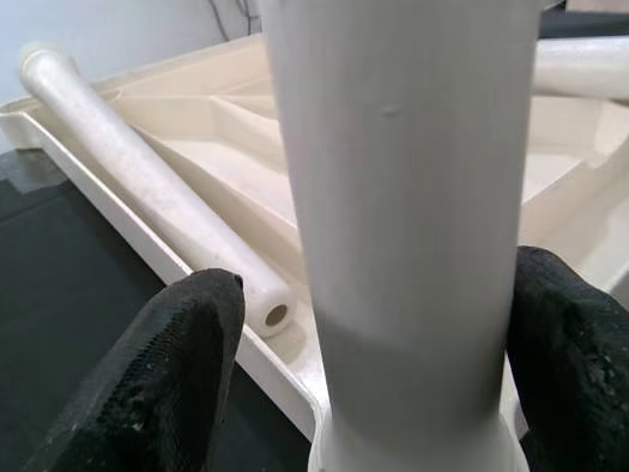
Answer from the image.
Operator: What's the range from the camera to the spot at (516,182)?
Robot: ~66 mm
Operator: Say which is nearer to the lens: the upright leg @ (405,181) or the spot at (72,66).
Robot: The upright leg @ (405,181)
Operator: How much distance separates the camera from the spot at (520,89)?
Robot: ~60 mm
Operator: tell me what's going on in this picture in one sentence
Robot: a thick pale tube stands upright between two dark gripper fingers, with a shallow ribbed cream piece behind it and more tubes resting on that.
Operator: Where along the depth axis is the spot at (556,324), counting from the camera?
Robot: ~71 mm
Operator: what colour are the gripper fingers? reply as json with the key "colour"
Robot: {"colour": "black"}
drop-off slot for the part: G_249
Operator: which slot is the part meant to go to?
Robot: slot G_249
